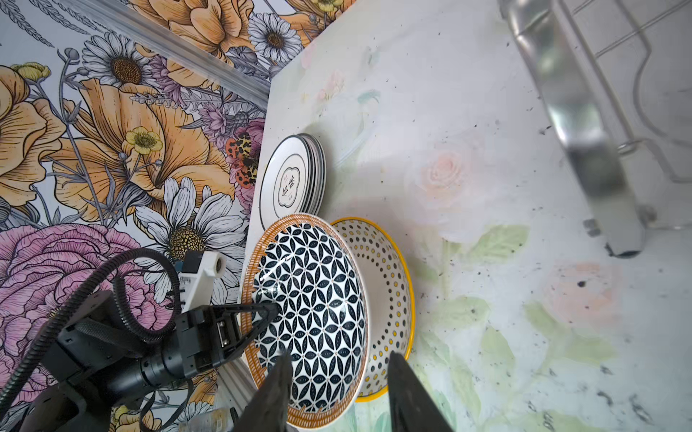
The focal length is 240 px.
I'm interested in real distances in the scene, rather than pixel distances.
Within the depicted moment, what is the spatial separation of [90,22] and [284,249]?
653 mm

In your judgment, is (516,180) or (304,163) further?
(304,163)

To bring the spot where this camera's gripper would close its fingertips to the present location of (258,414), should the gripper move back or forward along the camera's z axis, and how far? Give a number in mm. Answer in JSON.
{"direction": "back", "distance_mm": 31}

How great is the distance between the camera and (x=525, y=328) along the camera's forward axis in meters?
0.198

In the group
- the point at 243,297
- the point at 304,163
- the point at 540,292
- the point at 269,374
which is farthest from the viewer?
the point at 304,163

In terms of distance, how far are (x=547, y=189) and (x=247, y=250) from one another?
0.629 m

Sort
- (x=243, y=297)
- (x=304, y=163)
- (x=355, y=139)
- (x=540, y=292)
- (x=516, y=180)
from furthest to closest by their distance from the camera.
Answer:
(x=304, y=163) > (x=355, y=139) > (x=243, y=297) > (x=516, y=180) > (x=540, y=292)

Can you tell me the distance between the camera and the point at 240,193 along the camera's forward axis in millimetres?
715

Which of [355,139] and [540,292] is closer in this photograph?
[540,292]

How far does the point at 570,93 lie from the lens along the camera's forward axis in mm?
82

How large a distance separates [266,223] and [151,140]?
369 millimetres

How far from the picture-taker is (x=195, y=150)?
2.089 ft

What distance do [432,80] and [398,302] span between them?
254mm

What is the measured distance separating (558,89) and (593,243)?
0.153m

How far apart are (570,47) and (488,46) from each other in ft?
0.729

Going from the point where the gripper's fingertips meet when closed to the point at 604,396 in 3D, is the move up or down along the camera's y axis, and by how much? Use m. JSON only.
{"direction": "down", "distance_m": 0.054}

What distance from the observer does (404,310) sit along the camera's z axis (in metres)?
0.268

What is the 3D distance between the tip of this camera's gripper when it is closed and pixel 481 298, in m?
0.186

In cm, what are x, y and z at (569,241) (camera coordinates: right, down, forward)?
(17.7, 0.9, 18.6)

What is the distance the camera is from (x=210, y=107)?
659mm

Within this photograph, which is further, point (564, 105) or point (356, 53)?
point (356, 53)

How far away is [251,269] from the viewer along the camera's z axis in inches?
12.69

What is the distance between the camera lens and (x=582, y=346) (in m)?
0.173

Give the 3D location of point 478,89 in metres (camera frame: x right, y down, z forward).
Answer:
(0.145, -0.137, 0.253)

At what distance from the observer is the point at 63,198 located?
485 millimetres

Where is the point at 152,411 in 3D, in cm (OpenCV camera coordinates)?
(-45.4, 41.4, 58.6)

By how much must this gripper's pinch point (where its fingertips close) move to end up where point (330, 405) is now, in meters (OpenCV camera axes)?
(-0.007, 0.111, 0.141)
